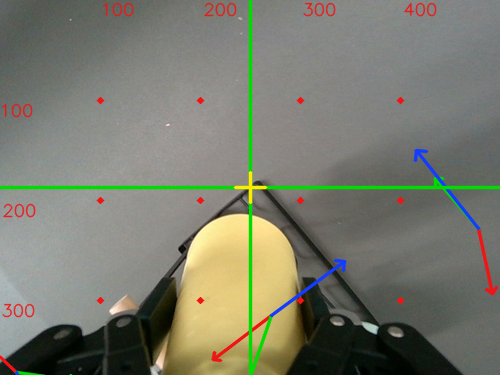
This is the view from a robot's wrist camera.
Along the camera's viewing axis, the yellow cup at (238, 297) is 12.7 centimeters out.
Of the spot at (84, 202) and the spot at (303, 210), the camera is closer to the spot at (303, 210).
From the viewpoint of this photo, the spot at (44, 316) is 45.5 centimeters away.
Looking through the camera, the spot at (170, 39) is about 30.1 centimeters away.
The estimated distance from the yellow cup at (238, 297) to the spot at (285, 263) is 4.0 centimeters.
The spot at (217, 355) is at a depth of 10.9 centimeters.
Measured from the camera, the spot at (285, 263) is 15.8 centimeters away.
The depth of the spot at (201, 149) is 32.9 centimeters.
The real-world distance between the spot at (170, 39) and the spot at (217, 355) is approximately 29.3 centimeters.
